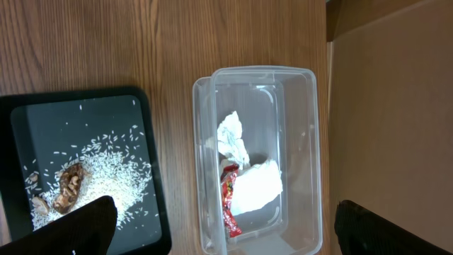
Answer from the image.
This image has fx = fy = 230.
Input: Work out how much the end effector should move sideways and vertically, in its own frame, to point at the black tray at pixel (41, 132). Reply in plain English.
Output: The in-plane displacement from the gripper axis to the black tray at pixel (41, 132) amounts to 0.260 m left and 0.072 m down.
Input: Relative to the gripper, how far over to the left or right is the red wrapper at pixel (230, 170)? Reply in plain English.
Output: Lining my fingers up with the red wrapper at pixel (230, 170) takes a sideways move of 0.005 m right.
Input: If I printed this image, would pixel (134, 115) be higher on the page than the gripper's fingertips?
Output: Yes.
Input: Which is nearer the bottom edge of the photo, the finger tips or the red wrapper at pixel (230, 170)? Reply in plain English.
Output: The finger tips are nearer the bottom of the photo than the red wrapper at pixel (230, 170).
